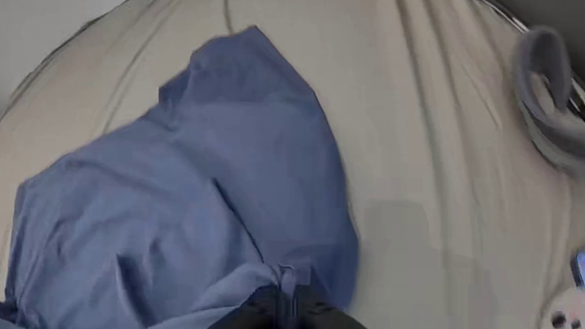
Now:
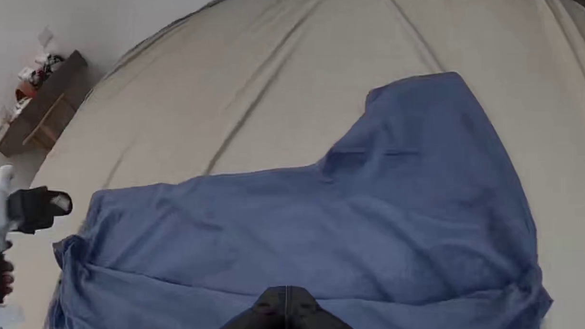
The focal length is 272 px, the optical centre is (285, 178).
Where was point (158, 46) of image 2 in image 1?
[39, 80]
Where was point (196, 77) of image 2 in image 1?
[61, 115]
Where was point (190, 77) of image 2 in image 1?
[58, 114]
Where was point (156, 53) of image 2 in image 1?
[37, 89]
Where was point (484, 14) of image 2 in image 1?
out of view
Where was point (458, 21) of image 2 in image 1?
[280, 12]
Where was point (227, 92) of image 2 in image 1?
[80, 128]
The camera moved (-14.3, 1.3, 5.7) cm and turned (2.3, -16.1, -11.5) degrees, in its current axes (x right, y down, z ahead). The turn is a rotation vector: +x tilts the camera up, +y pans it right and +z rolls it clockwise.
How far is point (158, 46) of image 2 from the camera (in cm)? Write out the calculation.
Match in image 1: (39, 80)
Lens distortion: too large to triangulate
Depth ≈ 103.1 cm
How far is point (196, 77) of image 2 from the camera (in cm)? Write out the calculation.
Match in image 1: (61, 115)
Lens distortion: too large to triangulate
Depth ≈ 61.1 cm
